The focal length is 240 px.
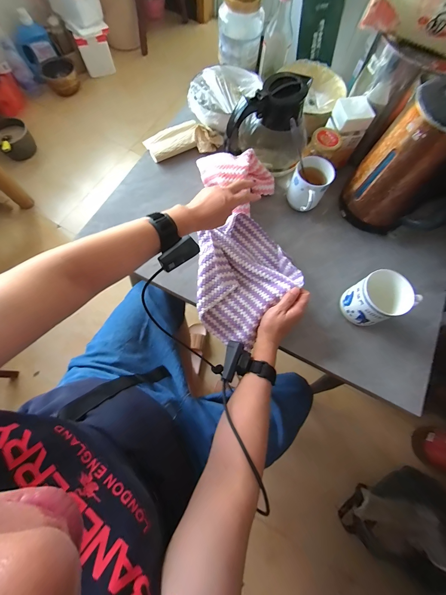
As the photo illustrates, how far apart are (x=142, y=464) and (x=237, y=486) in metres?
0.140

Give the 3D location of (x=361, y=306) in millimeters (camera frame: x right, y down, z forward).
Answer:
(249, 16, 440)

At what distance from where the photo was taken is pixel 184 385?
55.6 cm

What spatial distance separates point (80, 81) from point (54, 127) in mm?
338

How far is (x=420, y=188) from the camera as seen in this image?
0.444 m

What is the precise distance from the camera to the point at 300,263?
0.546 metres

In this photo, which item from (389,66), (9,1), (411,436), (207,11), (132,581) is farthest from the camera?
(207,11)

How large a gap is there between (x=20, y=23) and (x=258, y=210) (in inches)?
70.18

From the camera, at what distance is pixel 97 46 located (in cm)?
139.3

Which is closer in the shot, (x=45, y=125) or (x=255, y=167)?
(x=255, y=167)

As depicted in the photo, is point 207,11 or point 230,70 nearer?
point 230,70

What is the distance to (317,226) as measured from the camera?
1.888 feet

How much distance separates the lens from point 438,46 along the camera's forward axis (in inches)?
16.80

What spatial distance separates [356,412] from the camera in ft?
3.538

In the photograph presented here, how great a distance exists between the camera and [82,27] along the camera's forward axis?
133.9cm

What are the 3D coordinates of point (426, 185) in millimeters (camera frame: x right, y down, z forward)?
(363, -200, 437)

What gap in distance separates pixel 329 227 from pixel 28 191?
1465 millimetres

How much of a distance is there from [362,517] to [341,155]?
1.095m

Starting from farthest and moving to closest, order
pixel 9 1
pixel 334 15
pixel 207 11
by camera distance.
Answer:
pixel 207 11, pixel 9 1, pixel 334 15

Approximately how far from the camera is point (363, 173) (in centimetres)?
50.1

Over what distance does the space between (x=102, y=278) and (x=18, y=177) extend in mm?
1383

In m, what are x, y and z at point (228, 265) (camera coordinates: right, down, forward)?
(0.012, -0.066, 0.504)

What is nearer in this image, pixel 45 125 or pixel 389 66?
pixel 389 66
